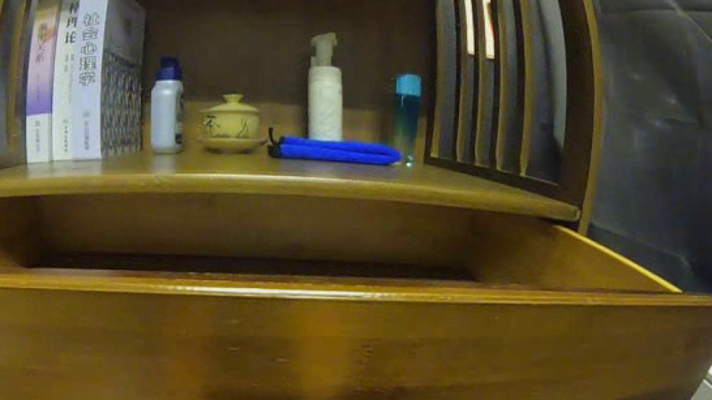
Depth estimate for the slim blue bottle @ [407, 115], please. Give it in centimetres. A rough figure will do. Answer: About 57 centimetres from the camera.
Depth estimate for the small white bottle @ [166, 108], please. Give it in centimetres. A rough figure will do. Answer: About 45 centimetres from the camera.
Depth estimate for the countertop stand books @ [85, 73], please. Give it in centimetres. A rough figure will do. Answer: About 36 centimetres from the camera.
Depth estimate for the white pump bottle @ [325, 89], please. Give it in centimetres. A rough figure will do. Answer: About 54 centimetres from the camera.
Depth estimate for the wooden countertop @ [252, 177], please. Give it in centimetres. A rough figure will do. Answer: About 27 centimetres from the camera.
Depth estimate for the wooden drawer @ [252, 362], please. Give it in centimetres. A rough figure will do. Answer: About 12 centimetres from the camera.
